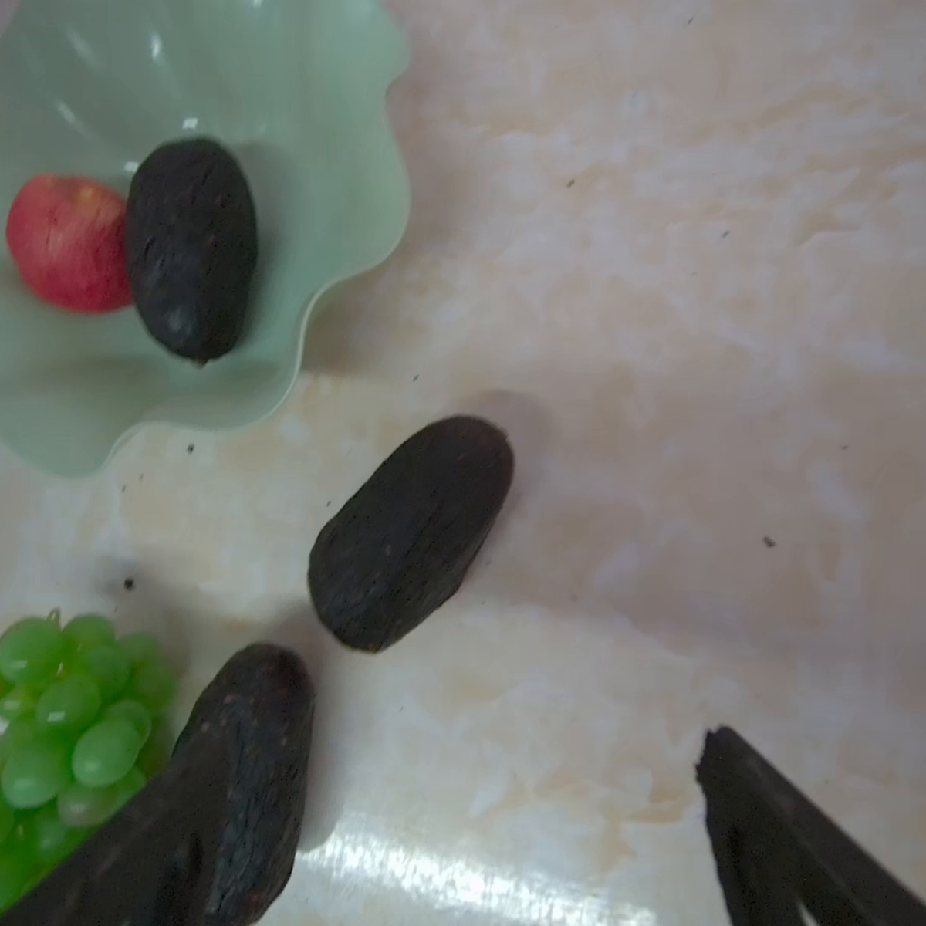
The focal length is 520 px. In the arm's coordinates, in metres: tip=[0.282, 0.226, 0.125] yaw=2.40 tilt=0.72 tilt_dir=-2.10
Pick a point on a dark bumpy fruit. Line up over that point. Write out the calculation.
Dark bumpy fruit: at (400, 542)
Spot straight below the gripper: (507, 670)
Error right in the picture ~ -0.031 m
Error up in the picture ~ 0.043 m
Picture right, in the arm's axes = (cos(yaw), sin(yaw)) = (cos(2.40), sin(2.40)) = (-0.737, 0.675)
Picture up, in the arm's axes = (-sin(yaw), cos(yaw)) = (-0.675, -0.737)
Move = error right * picture right + error up * picture up = -0.031 * (-0.737, 0.675) + 0.043 * (-0.675, -0.737) = (-0.006, -0.053) m
Goal = tip + move = (0.282, 0.226) + (-0.006, -0.053) = (0.276, 0.173) m
Distance to move = sqrt((-0.006)**2 + (-0.053)**2) = 0.053 m
Lined up to begin with (within 0.02 m)? 0.053 >= 0.02, so no
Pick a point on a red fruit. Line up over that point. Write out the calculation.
Red fruit: at (66, 217)
Spot straight below the gripper: (507, 670)
Error right in the picture ~ -0.176 m
Error up in the picture ~ 0.173 m
Picture right, in the arm's axes = (cos(yaw), sin(yaw)) = (cos(2.40), sin(2.40)) = (-0.737, 0.675)
Picture up, in the arm's axes = (-sin(yaw), cos(yaw)) = (-0.675, -0.737)
Move = error right * picture right + error up * picture up = -0.176 * (-0.737, 0.675) + 0.173 * (-0.675, -0.737) = (0.013, -0.246) m
Goal = tip + move = (0.282, 0.226) + (0.013, -0.246) = (0.295, -0.020) m
Distance to move = sqrt(0.013**2 + (-0.246)**2) = 0.246 m
Lined up to begin with (within 0.02 m)? 0.246 >= 0.02, so no
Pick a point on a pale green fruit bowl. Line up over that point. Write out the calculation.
Pale green fruit bowl: at (102, 79)
Spot straight below the gripper: (507, 670)
Error right in the picture ~ -0.186 m
Error up in the picture ~ 0.255 m
Picture right, in the arm's axes = (cos(yaw), sin(yaw)) = (cos(2.40), sin(2.40)) = (-0.737, 0.675)
Picture up, in the arm's axes = (-sin(yaw), cos(yaw)) = (-0.675, -0.737)
Move = error right * picture right + error up * picture up = -0.186 * (-0.737, 0.675) + 0.255 * (-0.675, -0.737) = (-0.035, -0.313) m
Goal = tip + move = (0.282, 0.226) + (-0.035, -0.313) = (0.247, -0.087) m
Distance to move = sqrt((-0.035)**2 + (-0.313)**2) = 0.315 m
Lined up to begin with (within 0.02 m)? 0.315 >= 0.02, so no
